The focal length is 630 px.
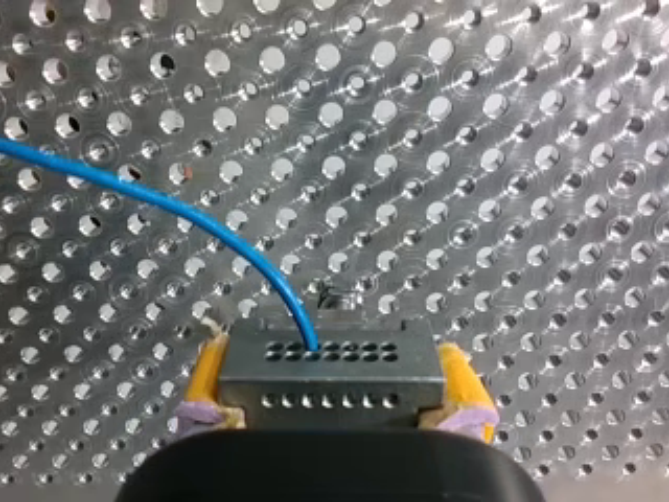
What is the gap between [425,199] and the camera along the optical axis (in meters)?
0.25

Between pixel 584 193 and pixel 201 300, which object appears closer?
pixel 584 193

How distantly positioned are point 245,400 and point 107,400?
0.19 meters

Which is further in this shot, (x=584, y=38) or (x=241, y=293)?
(x=241, y=293)

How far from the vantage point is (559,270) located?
26.0 centimetres

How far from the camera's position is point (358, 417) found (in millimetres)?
127

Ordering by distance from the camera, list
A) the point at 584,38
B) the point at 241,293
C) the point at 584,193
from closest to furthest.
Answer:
1. the point at 584,38
2. the point at 584,193
3. the point at 241,293

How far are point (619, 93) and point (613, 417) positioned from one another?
146 mm

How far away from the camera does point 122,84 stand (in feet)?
0.77

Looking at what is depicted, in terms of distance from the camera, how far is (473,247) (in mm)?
257

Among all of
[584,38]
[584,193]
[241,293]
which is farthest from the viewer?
[241,293]

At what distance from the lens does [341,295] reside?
0.857 ft

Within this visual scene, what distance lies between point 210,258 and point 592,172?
0.509 ft

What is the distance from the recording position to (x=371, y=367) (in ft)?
0.41

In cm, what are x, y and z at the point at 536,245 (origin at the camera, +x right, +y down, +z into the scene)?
(8.1, -0.2, 25.6)

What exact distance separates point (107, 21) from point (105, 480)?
214mm

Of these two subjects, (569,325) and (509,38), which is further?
(569,325)

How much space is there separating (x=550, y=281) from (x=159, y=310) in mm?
166

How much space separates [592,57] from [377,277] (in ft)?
0.37

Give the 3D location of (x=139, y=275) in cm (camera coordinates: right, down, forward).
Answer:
(-8.3, 1.0, 26.5)

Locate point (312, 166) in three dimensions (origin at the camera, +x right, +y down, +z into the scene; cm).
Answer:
(-0.9, -3.3, 24.6)

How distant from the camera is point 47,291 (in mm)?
269

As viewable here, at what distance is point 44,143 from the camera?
24.4 cm
